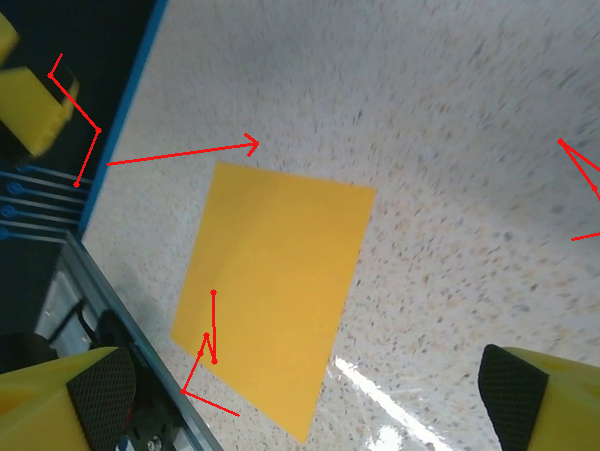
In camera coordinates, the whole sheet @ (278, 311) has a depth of 29.6 cm.
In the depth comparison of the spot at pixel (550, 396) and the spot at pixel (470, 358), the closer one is the spot at pixel (550, 396).
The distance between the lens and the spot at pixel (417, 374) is 22.0 cm.
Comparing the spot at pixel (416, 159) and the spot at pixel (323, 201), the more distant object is the spot at pixel (323, 201).
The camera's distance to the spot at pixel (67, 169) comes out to 56.8 cm.
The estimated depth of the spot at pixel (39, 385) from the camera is 7.0 cm.
